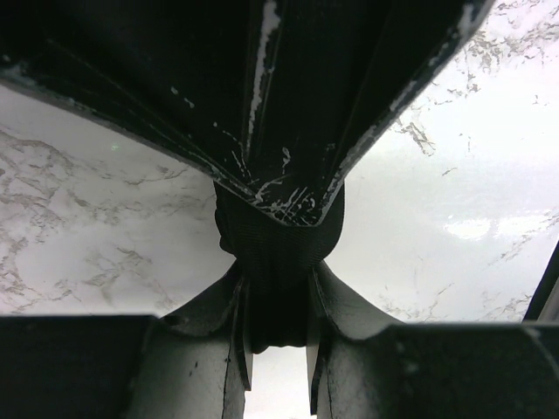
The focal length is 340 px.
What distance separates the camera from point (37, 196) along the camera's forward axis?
4.89 inches

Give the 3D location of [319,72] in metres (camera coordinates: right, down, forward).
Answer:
(0.006, -0.025, 0.061)

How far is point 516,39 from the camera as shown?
0.429ft

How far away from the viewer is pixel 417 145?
5.64 inches

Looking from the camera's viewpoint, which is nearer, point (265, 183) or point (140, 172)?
point (265, 183)

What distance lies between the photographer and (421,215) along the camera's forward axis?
0.160m

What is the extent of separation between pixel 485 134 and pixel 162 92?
0.139 meters

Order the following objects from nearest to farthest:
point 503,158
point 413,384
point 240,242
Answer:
1. point 413,384
2. point 240,242
3. point 503,158

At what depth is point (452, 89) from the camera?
13.5 centimetres

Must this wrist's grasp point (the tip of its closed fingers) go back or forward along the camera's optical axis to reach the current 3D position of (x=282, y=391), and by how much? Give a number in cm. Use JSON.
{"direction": "forward", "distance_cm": 5.0}

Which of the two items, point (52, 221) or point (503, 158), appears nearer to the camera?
point (52, 221)

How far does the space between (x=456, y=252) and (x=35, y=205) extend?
0.619ft

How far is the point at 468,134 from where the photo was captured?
0.478ft

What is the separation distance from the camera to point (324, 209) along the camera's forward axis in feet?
0.317

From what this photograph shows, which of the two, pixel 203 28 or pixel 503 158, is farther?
pixel 503 158

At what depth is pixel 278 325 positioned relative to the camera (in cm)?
12.5

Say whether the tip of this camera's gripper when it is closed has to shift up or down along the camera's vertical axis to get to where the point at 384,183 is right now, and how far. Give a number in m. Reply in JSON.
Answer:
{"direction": "up", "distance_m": 0.030}

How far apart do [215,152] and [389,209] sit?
0.335ft

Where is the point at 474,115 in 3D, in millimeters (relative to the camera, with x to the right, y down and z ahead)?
(79, -40, 142)

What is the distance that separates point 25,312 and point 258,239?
114 millimetres

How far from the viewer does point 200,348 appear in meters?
0.048

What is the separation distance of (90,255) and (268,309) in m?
0.077

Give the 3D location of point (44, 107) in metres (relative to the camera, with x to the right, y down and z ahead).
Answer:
(-0.079, -0.034, 0.112)

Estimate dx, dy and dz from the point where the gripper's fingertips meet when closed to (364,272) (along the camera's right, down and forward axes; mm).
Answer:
(41, 12, 20)

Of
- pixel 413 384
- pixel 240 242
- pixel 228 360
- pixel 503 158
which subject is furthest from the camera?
pixel 503 158

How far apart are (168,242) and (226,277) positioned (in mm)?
49

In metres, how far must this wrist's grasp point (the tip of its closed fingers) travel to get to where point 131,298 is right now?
0.070
